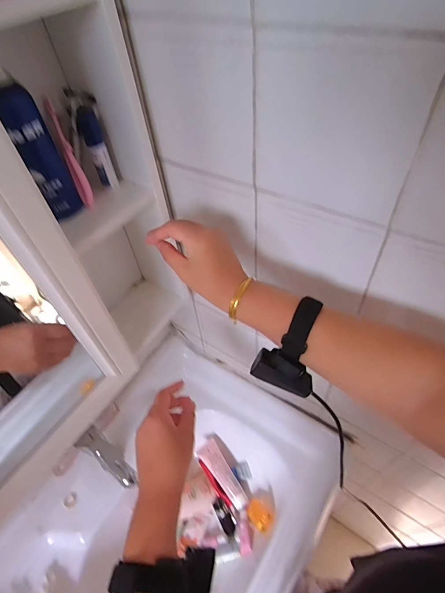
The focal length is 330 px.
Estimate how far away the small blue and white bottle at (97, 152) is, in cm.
42.2
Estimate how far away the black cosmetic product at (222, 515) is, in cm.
72.4
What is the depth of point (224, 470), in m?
0.747
